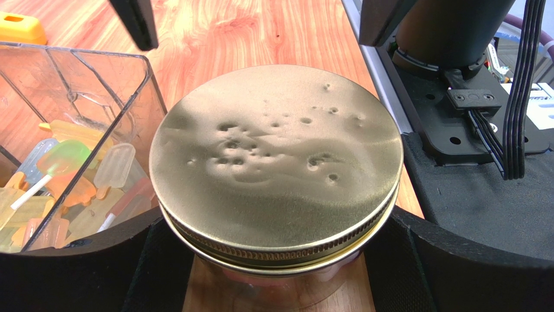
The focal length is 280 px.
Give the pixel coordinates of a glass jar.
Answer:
(273, 289)

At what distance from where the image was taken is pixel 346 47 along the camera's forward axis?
0.821 feet

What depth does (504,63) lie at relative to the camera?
23.5cm

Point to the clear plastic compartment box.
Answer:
(98, 71)

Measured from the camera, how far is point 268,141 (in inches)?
3.52

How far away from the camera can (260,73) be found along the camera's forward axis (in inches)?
4.47

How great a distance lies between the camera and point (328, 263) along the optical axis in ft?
0.249

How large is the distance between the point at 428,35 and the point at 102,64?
0.193m

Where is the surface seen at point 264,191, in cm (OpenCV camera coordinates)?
(-0.5, 0.9, 7.8)

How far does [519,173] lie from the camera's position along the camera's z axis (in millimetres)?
134

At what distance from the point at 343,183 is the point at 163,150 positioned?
57mm

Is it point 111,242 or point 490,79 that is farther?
point 490,79

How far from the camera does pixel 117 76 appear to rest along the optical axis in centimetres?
13.0

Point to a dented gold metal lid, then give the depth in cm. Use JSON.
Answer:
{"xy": [276, 153], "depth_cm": 8.6}

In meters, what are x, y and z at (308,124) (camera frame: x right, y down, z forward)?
(0.009, -0.012, 0.094)

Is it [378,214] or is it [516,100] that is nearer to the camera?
[378,214]

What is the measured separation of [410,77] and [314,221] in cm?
17.6

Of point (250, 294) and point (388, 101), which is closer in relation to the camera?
point (250, 294)

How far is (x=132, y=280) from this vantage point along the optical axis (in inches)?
3.13

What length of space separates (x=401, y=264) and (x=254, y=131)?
0.220 ft
